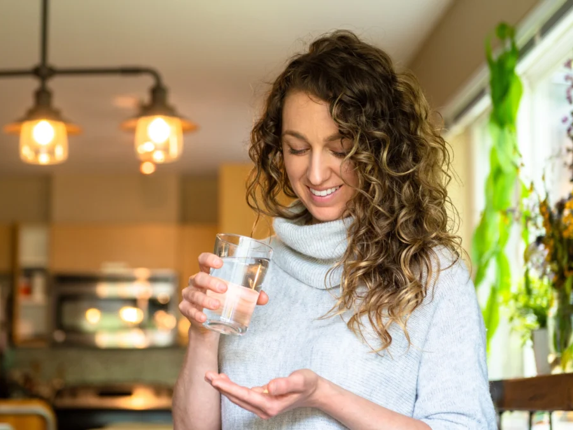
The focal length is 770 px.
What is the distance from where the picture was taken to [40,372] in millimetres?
6235

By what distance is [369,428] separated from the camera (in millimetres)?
1015

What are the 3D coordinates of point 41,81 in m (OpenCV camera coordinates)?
(-0.89, -0.48, 2.76)

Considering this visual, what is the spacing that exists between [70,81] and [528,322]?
2895 millimetres

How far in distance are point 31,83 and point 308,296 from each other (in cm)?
340

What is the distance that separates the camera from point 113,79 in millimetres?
4081

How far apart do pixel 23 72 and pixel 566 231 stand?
1.91 metres

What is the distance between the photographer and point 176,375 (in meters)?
6.32

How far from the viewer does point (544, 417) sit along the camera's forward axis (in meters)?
2.55

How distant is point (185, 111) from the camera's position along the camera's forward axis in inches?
187

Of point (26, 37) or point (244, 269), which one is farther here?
point (26, 37)

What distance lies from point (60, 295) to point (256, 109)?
4.85 meters

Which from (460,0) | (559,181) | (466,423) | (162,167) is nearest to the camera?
(466,423)

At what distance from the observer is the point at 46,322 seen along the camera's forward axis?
20.0 ft

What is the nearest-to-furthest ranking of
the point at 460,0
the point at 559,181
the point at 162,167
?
the point at 559,181 → the point at 460,0 → the point at 162,167

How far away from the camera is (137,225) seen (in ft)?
20.5

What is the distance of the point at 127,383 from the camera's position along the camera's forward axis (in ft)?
20.7

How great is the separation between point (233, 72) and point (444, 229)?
2956 millimetres

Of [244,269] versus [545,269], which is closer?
[244,269]

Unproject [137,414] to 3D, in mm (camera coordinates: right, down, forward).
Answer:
(-944, 1260, 4831)

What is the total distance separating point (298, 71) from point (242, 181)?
3381mm

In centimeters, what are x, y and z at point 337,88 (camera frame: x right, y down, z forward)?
(8, -20, 120)

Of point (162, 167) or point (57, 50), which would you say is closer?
point (57, 50)
